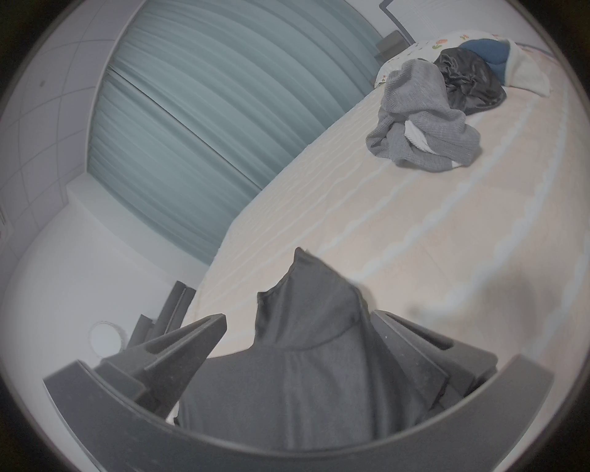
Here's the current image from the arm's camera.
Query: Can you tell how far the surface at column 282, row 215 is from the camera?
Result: 49.7 cm
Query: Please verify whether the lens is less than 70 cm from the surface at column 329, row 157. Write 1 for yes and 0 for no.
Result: 1
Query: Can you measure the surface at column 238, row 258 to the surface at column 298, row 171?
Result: 46.8 cm
